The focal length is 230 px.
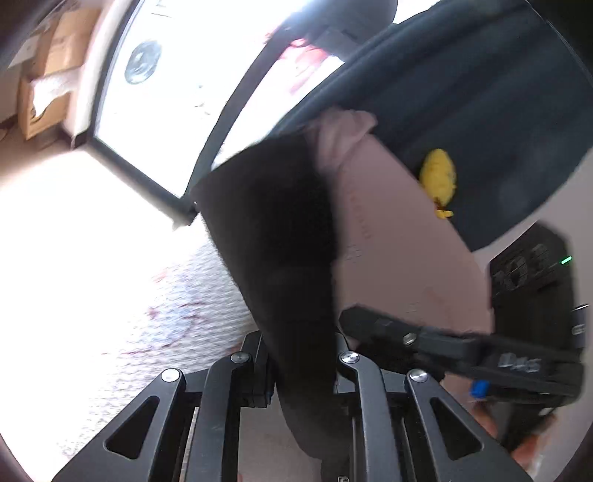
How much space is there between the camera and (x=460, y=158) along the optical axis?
49.0 centimetres
